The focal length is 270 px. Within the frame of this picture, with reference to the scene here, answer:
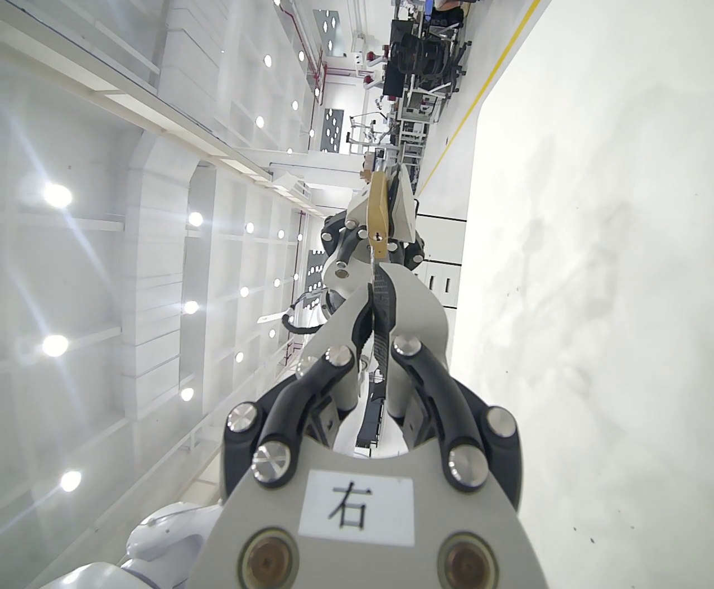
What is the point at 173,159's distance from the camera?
319.6cm

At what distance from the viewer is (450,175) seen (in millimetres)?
3534

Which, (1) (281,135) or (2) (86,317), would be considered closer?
(2) (86,317)

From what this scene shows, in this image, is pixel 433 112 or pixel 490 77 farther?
pixel 433 112

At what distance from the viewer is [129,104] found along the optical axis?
240.0 centimetres

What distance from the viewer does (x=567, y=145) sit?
0.800ft

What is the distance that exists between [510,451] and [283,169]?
5.394 m

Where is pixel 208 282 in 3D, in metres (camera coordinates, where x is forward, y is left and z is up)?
(4.056, 2.379, -0.038)

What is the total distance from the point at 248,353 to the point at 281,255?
2.309m

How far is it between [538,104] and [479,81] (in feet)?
11.335

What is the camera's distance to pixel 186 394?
3.860 m

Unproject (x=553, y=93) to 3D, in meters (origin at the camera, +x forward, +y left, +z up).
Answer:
(0.272, -0.203, 0.199)

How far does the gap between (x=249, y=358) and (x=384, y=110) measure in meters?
5.990

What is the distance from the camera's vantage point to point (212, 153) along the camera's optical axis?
3519mm

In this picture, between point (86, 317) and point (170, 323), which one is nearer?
point (86, 317)

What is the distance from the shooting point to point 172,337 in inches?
138.38

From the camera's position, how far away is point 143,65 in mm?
2636

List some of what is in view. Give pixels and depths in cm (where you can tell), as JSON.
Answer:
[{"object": "key", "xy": [373, 261]}, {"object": "lock", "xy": [379, 212], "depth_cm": 16.6}]
